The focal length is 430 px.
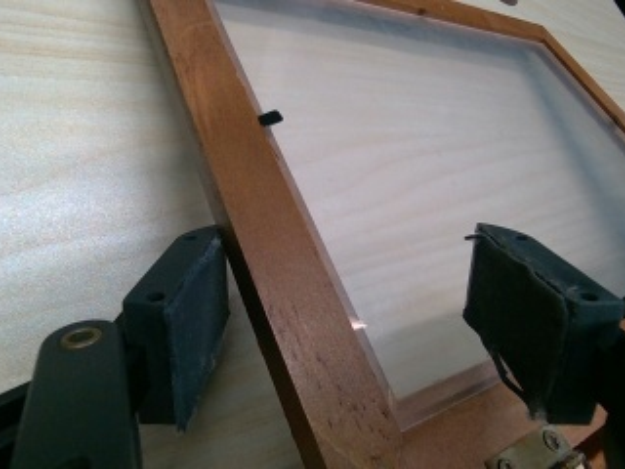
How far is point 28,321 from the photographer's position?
0.10 m

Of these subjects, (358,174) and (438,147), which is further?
(438,147)

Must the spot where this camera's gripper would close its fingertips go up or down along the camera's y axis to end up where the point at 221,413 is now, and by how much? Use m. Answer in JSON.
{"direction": "down", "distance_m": 0.038}

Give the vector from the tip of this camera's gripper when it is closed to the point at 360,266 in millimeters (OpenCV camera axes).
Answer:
(6, 4, 33)

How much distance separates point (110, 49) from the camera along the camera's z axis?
0.13 meters

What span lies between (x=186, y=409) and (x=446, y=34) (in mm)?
236

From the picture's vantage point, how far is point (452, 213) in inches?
7.15

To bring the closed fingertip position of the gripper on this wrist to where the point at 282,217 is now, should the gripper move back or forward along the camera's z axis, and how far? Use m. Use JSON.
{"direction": "back", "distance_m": 0.029}

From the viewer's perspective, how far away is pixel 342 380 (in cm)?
7.3

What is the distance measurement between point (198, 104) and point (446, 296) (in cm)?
11.3

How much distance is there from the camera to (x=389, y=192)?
0.17 metres

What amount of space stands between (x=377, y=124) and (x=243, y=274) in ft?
0.41

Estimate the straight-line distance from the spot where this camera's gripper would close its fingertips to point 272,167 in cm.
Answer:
3.7

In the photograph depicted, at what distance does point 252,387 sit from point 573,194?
0.703 feet

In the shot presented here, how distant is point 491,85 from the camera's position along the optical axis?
0.24m

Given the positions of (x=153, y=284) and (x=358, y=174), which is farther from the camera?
(x=358, y=174)

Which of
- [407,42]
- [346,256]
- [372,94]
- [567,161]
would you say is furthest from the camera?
[567,161]

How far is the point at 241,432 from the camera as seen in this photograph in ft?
0.35

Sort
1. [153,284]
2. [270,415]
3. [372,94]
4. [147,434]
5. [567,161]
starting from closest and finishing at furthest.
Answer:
[153,284], [147,434], [270,415], [372,94], [567,161]

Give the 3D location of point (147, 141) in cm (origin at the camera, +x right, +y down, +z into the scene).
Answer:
(-5.0, -2.8, 12.8)

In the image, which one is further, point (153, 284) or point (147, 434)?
point (147, 434)

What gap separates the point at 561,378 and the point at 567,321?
10 mm

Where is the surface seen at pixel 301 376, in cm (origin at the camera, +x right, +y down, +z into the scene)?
(-0.2, 2.3, 7.0)

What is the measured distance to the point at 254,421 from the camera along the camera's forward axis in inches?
4.32

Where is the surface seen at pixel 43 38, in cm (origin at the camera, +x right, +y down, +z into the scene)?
(-8.0, -5.8, 12.5)

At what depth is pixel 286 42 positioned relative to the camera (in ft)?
0.58

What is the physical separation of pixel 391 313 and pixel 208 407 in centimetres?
6.8
